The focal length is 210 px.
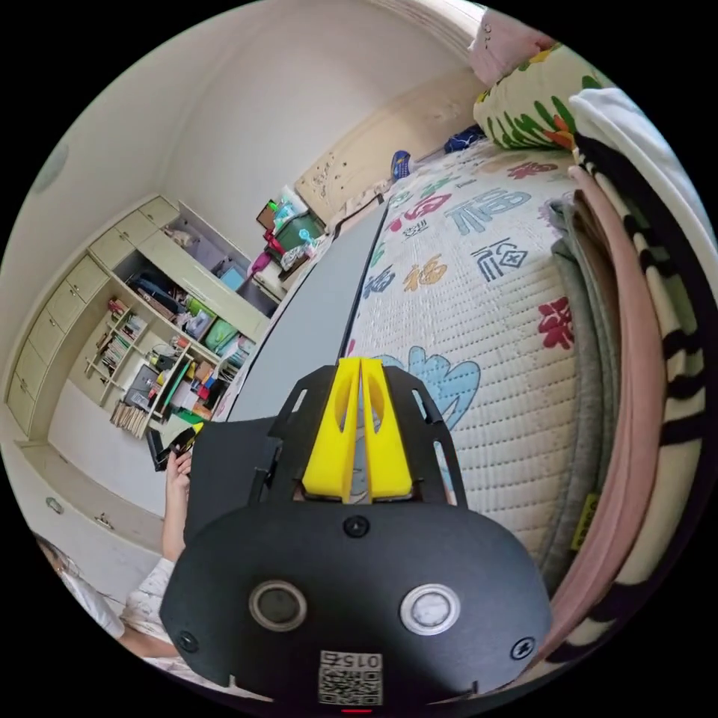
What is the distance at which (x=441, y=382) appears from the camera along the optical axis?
0.630 ft

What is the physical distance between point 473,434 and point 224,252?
3.926 meters

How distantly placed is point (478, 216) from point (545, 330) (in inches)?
11.68

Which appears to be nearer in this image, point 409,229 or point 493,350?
point 493,350

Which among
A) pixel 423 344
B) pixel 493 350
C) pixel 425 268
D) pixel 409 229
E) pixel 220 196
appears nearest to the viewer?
pixel 493 350

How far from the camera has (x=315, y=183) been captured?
1824 millimetres

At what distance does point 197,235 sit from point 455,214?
3.946 m

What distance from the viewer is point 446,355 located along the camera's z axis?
0.671ft

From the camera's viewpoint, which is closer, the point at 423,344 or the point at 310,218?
the point at 423,344

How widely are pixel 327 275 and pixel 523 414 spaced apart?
30.19 inches

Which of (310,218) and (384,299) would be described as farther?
(310,218)

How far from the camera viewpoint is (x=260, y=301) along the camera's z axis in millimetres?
3295

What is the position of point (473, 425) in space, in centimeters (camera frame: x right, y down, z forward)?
(9.5, 5.1, 15.3)

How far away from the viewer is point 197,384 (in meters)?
2.508

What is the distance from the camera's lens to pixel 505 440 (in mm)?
130

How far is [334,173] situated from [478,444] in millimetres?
2606

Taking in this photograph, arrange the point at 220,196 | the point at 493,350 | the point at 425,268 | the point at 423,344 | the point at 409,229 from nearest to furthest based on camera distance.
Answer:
the point at 493,350 → the point at 423,344 → the point at 425,268 → the point at 409,229 → the point at 220,196

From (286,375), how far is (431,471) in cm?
42.0

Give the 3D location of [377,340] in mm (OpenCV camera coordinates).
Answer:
(29, -32, 303)

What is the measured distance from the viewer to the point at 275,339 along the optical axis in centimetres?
72.5

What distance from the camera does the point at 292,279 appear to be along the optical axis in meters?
2.186

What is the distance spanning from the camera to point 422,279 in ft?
1.004

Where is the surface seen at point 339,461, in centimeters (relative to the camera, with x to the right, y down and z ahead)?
(-0.6, 3.3, 6.7)
